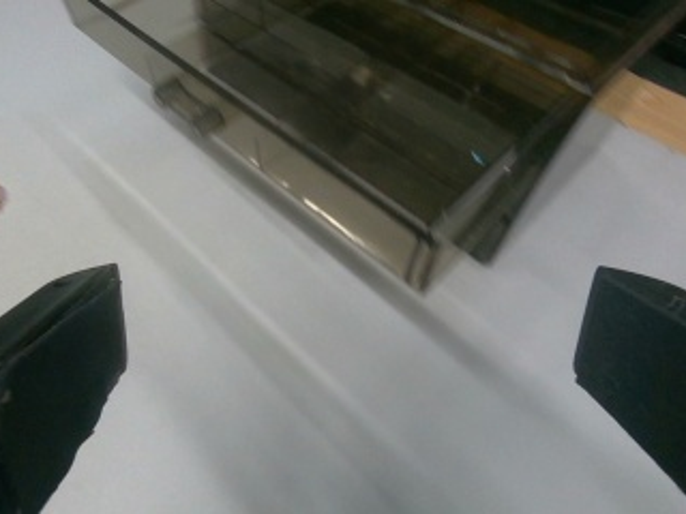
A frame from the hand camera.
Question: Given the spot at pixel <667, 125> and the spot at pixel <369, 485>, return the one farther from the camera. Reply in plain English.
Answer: I think the spot at pixel <667, 125>.

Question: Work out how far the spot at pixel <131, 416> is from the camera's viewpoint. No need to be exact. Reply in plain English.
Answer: About 0.19 m.

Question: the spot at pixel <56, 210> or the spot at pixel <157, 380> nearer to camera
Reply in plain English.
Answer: The nearer one is the spot at pixel <157, 380>.

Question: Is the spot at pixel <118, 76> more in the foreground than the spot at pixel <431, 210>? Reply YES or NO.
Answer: NO

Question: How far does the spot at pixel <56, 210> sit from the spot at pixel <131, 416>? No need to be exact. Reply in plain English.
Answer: My estimate is 0.13 m.

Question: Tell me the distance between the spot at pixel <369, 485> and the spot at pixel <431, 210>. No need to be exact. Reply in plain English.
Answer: Somewhere around 0.13 m.

